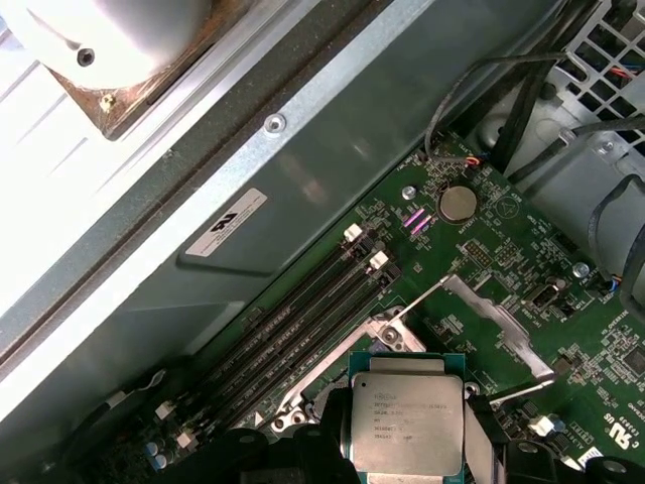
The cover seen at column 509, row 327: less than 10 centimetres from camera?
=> no
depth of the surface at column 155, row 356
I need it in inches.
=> Around 8.0 inches.
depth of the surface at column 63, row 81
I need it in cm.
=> Around 28.9 centimetres.
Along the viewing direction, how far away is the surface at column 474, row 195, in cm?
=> Roughly 22.0 centimetres from the viewpoint.
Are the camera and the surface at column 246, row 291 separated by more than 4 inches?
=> yes
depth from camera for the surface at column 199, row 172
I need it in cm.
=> Depth: 9.1 centimetres.
